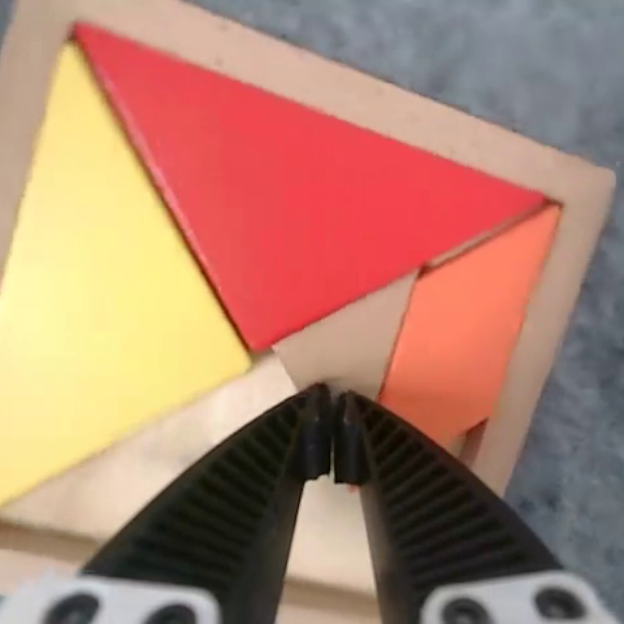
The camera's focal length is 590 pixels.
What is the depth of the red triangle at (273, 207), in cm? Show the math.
Actual span ≈ 4.8 cm
Edge pixels: (233, 317), (310, 110)
Span in the image = √((310 − 233)² + (317 − 110)²) = 221 px
Distance from the camera = focal length × actual span / span in the image = 590 × 4.8 / 221 = 12.8 cm
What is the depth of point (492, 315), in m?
0.140
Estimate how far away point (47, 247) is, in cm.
12.4
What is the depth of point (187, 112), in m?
0.125
